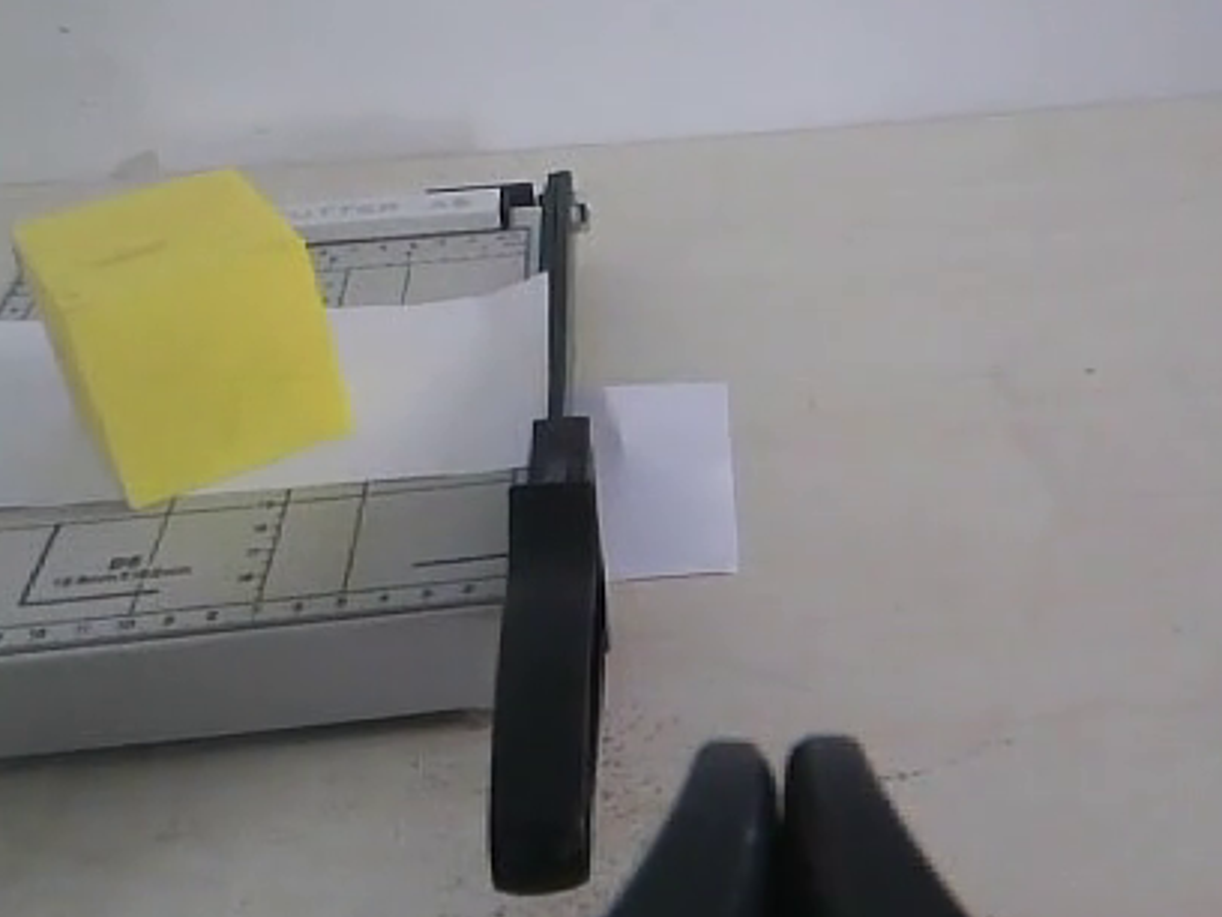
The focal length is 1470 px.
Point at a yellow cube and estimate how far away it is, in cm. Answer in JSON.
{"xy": [178, 295], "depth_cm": 37.6}
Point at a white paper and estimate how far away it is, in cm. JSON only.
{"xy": [663, 445], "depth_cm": 47.4}
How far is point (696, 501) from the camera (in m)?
0.450
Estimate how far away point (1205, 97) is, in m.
0.683
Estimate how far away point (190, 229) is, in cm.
39.5
